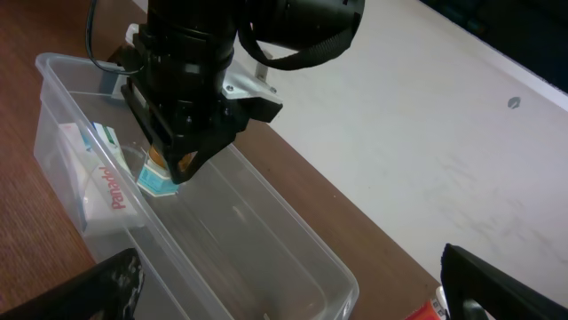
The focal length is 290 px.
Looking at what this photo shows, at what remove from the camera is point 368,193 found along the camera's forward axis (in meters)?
0.63

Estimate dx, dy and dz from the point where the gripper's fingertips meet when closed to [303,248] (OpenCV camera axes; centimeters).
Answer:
(2.1, 4.9, 17.4)

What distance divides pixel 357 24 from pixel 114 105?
27.1 cm

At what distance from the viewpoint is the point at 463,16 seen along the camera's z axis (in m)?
0.52

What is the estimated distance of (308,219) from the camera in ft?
1.60

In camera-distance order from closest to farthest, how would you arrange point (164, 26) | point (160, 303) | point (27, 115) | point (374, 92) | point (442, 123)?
point (164, 26), point (160, 303), point (27, 115), point (442, 123), point (374, 92)

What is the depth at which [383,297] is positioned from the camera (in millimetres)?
437

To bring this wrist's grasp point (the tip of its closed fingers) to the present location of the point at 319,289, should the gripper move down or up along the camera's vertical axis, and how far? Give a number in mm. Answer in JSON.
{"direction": "down", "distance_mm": 84}

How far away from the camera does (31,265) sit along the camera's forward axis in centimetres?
21.2

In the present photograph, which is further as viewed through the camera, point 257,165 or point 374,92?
point 374,92

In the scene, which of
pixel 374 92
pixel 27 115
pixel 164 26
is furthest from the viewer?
pixel 374 92

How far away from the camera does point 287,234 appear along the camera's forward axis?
27.9 cm

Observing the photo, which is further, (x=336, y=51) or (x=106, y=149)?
(x=106, y=149)

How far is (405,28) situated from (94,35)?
23.57 inches

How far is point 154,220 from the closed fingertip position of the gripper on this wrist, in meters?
0.13

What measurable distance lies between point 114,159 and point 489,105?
587 millimetres

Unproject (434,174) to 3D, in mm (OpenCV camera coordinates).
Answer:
(301, 31, 564)

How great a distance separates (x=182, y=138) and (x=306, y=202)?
1.200 ft

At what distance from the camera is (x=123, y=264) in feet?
0.27

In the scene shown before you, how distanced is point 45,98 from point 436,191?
0.61 metres

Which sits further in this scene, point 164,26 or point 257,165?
point 257,165

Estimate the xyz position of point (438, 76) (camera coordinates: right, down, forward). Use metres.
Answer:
(0.297, -0.154, 0.539)

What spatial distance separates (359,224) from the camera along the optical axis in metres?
0.58

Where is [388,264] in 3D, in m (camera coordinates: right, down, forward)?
(0.196, 0.193, 0.525)

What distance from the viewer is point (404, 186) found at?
59.2 centimetres

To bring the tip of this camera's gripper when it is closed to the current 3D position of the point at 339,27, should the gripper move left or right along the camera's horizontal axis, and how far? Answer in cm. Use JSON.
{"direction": "right", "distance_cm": 3.7}

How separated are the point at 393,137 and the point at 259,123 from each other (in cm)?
30.3
